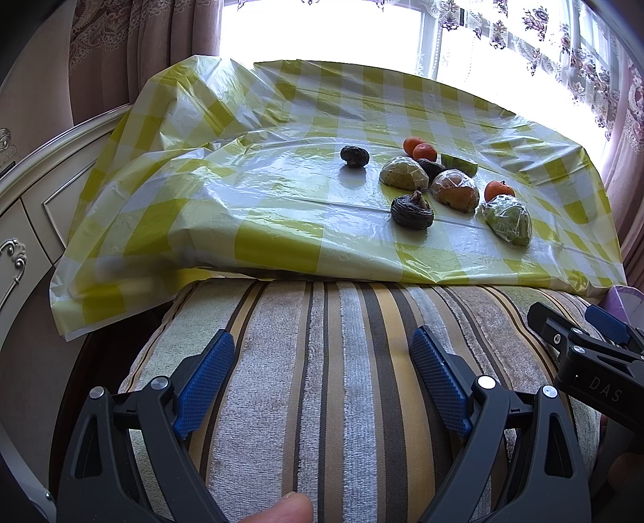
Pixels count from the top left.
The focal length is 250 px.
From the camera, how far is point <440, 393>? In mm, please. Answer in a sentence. Point <440, 393> sits 81 mm from the camera.
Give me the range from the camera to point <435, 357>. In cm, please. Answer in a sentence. Point <435, 357> is at a depth of 8.9 cm.
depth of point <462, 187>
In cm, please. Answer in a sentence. Seen from the camera, point <462, 187> lies at a depth of 23.6 cm.
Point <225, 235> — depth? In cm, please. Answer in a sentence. The estimated depth of point <225, 235> from the camera is 15.9 cm.
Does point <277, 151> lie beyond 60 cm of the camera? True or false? false
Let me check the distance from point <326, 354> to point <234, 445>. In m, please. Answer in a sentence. The real-world distance between point <326, 354> and point <234, 445> is approximately 0.060 m.
